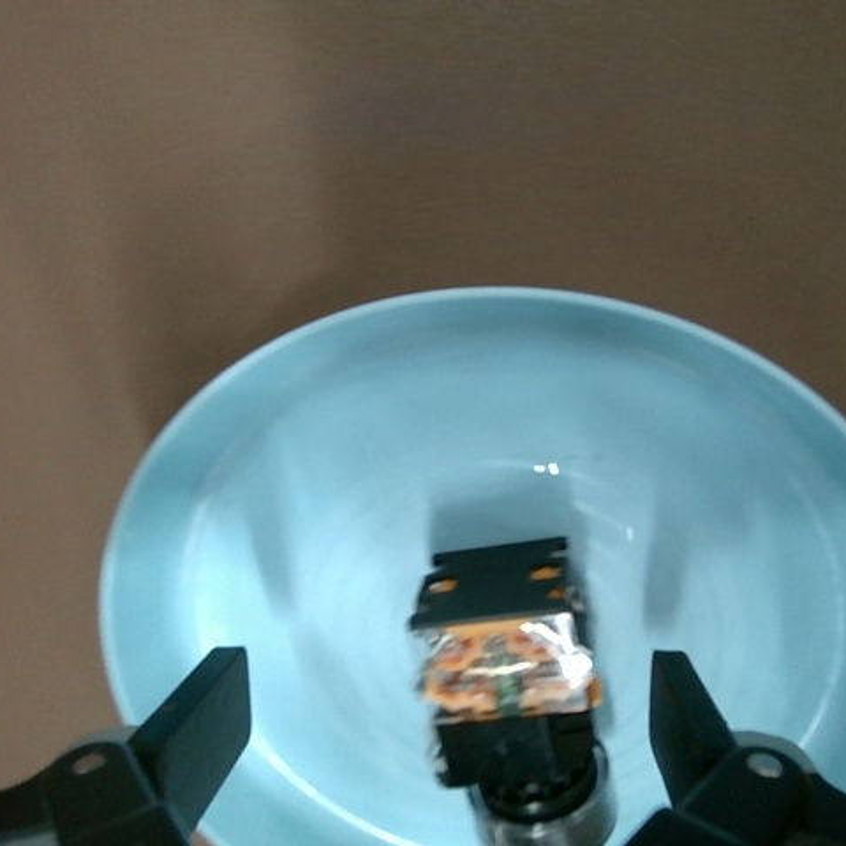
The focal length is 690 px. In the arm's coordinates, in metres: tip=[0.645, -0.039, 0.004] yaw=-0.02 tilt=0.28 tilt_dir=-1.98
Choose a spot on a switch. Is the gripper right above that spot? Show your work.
Switch: pixel (504, 677)
Going straight down, the gripper lands at: (450, 688)
Gap right in the picture ~ 0.016 m
Gap up in the picture ~ 0.022 m
Picture right, in the arm's axes = (cos(yaw), sin(yaw)) = (cos(-0.02), sin(-0.02)) = (1.000, -0.020)
Picture up, in the arm's axes = (-sin(yaw), cos(yaw)) = (0.020, 1.000)
Move = gap right * picture right + gap up * picture up = 0.016 * (1.000, -0.020) + 0.022 * (0.020, 1.000) = (0.016, 0.022) m
New position = tip + move = (0.645, -0.039) + (0.016, 0.022) = (0.661, -0.017) m
Distance to move = sqrt(0.016**2 + 0.022**2) = 0.027 m
Lined up (within 0.02 m)? 0.027 >= 0.02, so no
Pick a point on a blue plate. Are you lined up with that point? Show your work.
Blue plate: pixel (753, 478)
Going straight down, the gripper lands at: (450, 688)
Gap right in the picture ~ 0.066 m
Gap up in the picture ~ 0.056 m
Picture right, in the arm's axes = (cos(yaw), sin(yaw)) = (cos(-0.02), sin(-0.02)) = (1.000, -0.020)
Picture up, in the arm's axes = (-sin(yaw), cos(yaw)) = (0.020, 1.000)
Move = gap right * picture right + gap up * picture up = 0.066 * (1.000, -0.020) + 0.056 * (0.020, 1.000) = (0.067, 0.055) m
New position = tip + move = (0.645, -0.039) + (0.067, 0.055) = (0.712, 0.016) m
Distance to move = sqrt(0.067**2 + 0.055**2) = 0.087 m
Lined up (within 0.02 m)? 0.087 >= 0.02, so no
